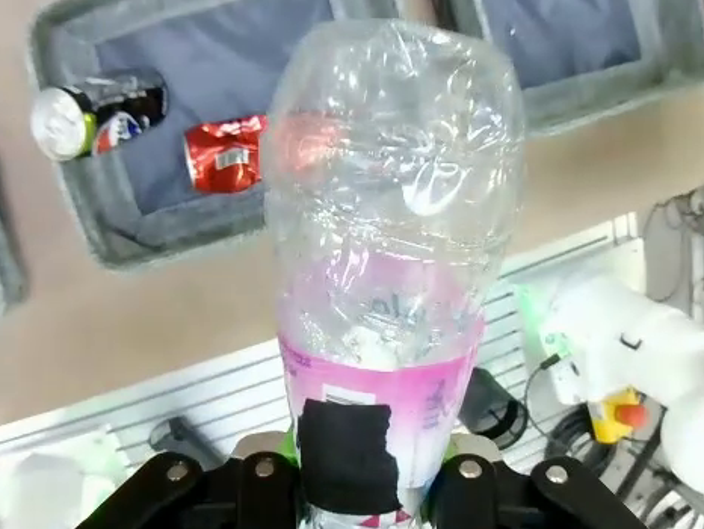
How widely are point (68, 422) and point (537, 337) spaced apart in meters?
0.661

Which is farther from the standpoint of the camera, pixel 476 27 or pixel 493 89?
pixel 476 27

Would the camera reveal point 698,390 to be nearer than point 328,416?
No

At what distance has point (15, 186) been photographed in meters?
0.423

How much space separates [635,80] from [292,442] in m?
0.584

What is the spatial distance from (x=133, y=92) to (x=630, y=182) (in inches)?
21.11

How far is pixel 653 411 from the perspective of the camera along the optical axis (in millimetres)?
788

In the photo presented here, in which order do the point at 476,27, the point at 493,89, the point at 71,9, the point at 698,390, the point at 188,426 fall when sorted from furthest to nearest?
1. the point at 188,426
2. the point at 698,390
3. the point at 476,27
4. the point at 71,9
5. the point at 493,89

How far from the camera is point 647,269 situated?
177.0cm

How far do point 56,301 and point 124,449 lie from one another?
291mm

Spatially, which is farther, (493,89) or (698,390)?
(698,390)

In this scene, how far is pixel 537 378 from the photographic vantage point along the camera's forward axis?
78.0 centimetres

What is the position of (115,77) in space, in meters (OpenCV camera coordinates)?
(-0.180, -0.143, 0.376)

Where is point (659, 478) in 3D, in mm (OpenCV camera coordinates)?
(561, 387, 836)

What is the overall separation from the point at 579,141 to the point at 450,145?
539 mm

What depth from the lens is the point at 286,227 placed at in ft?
0.296

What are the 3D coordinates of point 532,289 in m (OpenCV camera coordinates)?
(0.256, 0.035, 0.750)

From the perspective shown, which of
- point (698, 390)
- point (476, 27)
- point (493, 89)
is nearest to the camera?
point (493, 89)

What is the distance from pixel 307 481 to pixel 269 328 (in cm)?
42.1

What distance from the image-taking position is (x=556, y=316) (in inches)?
29.25

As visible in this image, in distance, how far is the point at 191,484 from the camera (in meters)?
0.099

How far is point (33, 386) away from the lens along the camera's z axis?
1.552ft

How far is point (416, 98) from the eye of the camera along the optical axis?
0.082 meters
